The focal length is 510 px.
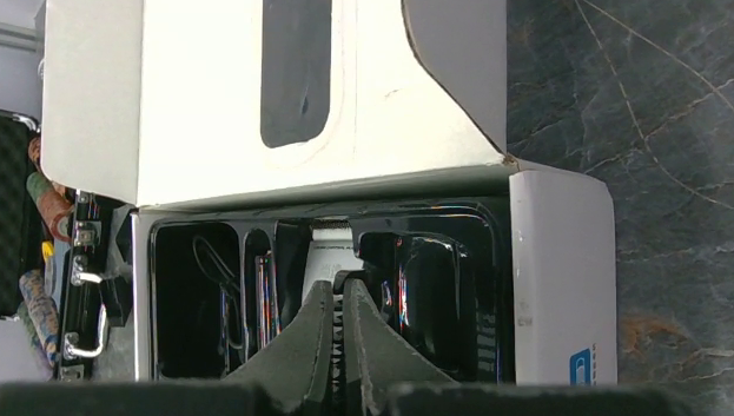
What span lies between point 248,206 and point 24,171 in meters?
0.56

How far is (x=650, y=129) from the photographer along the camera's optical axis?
0.547 ft

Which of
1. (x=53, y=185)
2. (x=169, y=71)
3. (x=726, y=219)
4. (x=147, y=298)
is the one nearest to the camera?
(x=726, y=219)

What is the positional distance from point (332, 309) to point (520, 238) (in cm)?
5.3

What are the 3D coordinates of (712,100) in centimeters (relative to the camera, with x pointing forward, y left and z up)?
(15.5, -10.2, 3.1)

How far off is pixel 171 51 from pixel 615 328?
262mm

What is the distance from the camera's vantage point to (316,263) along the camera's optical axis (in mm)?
222

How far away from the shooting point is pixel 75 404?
1.24 inches

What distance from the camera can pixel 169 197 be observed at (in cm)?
28.0

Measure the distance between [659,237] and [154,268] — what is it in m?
0.27

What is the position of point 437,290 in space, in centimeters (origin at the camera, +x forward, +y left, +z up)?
(16.3, -2.3, -2.7)

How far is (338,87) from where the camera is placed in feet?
0.61

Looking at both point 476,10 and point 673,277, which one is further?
point 673,277

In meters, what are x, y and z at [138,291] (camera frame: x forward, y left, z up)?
(0.316, 0.146, -0.053)

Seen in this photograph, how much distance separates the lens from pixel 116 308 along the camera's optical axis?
0.49 meters

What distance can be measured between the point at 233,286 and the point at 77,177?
11.5 centimetres

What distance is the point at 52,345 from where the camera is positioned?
0.56 m

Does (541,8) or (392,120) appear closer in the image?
(392,120)

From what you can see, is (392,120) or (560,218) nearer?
(560,218)

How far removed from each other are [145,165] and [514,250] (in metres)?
0.25

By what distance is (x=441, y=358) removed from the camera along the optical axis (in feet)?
0.53

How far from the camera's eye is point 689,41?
0.525ft

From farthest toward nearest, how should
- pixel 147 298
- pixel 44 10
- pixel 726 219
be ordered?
1. pixel 44 10
2. pixel 147 298
3. pixel 726 219
